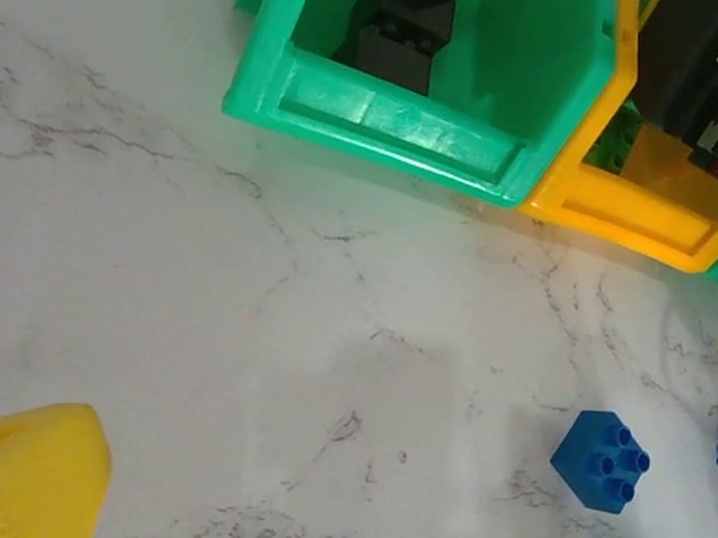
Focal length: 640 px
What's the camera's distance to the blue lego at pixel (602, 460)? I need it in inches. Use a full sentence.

Relative to the camera, the blue lego at pixel (602, 460) sits at a depth of 10.3 in.

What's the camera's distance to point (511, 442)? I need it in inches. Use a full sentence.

Relative to the camera, point (511, 442) sits at a depth of 10.7 in.

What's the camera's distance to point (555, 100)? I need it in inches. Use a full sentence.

Relative to the camera, point (555, 100) sits at a depth of 8.9 in.

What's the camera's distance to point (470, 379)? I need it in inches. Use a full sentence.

Relative to the camera, point (470, 379) sits at a depth of 10.5 in.

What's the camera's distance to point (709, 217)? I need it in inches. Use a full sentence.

Relative to the camera, point (709, 217) sits at a depth of 11.4 in.

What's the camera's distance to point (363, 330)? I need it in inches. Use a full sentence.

Relative to the camera, point (363, 330) sits at a depth of 9.8 in.

